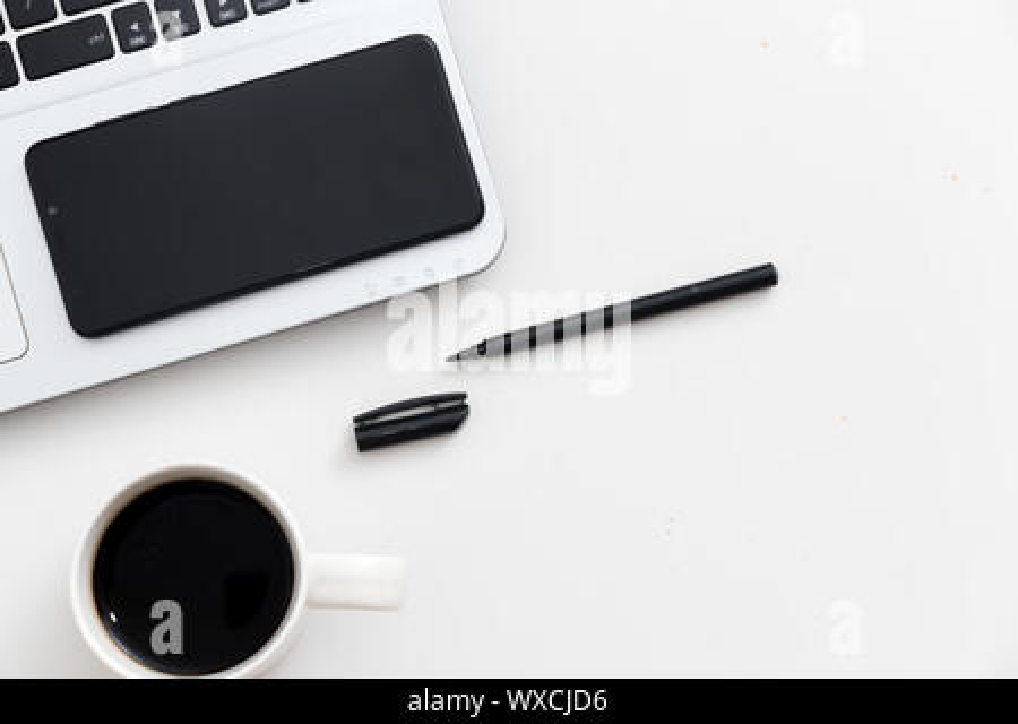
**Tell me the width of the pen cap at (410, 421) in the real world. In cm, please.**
Somewhere near 1.4 centimetres.

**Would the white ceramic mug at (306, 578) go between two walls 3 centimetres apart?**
No.

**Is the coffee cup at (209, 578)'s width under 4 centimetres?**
No.

